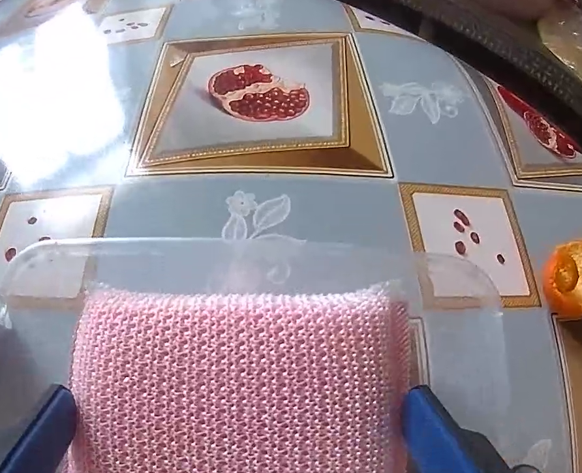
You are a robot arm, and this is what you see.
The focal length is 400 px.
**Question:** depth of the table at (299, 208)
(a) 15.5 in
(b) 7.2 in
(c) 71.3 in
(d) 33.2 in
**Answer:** (b)

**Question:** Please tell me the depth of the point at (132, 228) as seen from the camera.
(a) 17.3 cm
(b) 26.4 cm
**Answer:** (a)

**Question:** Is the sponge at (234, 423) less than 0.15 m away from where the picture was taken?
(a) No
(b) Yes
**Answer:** (b)

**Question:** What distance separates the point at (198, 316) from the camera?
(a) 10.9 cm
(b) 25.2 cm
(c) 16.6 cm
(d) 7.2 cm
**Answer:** (a)

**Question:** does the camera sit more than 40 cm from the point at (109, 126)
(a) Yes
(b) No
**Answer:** (b)

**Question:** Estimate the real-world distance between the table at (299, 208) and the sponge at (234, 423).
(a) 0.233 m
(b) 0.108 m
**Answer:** (b)

